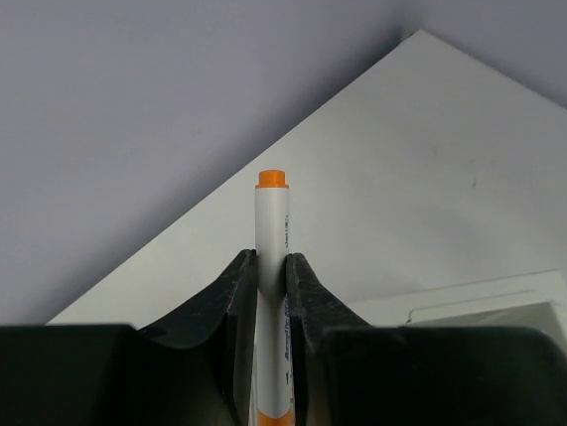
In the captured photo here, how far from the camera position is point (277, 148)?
1.355 ft

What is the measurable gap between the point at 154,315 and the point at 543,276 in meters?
0.304

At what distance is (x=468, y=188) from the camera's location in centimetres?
36.6

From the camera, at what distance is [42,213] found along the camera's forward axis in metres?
0.308

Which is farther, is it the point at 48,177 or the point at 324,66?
the point at 324,66

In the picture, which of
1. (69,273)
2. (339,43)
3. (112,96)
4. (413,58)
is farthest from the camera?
(413,58)

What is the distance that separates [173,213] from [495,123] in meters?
0.347

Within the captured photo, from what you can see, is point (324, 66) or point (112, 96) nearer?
point (112, 96)

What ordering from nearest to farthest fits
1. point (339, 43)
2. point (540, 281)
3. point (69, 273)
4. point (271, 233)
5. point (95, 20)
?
point (271, 233) < point (540, 281) < point (95, 20) < point (69, 273) < point (339, 43)

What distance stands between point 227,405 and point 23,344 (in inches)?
2.04

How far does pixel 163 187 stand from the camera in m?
0.380

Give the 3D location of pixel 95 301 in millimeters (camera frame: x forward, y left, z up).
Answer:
(369, 179, -84)

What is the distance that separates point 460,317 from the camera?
200mm

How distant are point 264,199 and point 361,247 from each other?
0.224 metres

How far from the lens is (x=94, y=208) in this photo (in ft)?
1.114

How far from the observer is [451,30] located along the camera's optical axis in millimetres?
441

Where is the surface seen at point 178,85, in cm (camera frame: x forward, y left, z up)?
(31.7, 8.6, 10.3)

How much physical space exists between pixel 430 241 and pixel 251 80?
8.74 inches

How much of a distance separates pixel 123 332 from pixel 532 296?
0.711 feet

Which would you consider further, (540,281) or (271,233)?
(540,281)

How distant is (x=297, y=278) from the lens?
4.36 inches

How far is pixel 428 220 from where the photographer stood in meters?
0.355

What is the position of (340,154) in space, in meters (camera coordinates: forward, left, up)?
(0.401, -0.058, 0.060)
